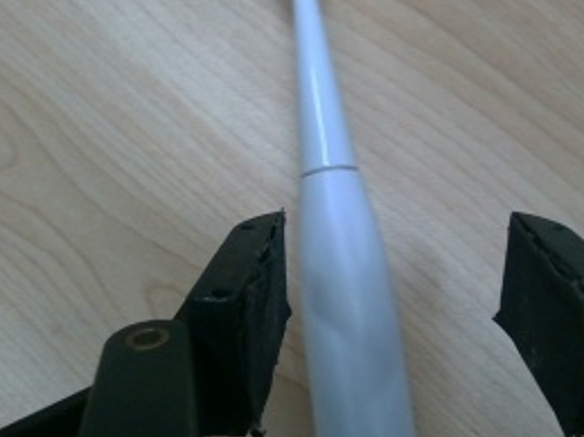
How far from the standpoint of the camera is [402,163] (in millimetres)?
145

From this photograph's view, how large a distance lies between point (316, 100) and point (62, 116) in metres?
0.07

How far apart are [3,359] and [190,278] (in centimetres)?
5.4

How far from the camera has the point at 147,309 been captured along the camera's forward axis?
0.469 feet

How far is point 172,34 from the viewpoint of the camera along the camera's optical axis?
154 mm

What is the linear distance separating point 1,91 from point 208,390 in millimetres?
125

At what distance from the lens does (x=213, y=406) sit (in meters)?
0.07

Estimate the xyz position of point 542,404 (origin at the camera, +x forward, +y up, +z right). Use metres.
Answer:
(0.132, -0.054, 0.072)

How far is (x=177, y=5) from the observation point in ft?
0.51

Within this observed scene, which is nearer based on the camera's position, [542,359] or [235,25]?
[542,359]

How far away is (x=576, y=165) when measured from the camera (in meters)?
0.14

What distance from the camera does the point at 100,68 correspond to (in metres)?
0.15

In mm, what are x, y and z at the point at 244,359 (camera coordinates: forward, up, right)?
(72, -20, -7)

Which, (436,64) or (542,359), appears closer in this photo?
(542,359)

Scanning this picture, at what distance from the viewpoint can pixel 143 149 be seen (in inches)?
5.89

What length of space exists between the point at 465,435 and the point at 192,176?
108 mm

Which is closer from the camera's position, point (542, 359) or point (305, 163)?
point (542, 359)

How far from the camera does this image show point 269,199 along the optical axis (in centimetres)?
14.5

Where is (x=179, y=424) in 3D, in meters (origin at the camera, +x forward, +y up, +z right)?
(0.055, -0.022, -0.012)

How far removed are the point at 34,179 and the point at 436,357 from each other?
12.6 cm
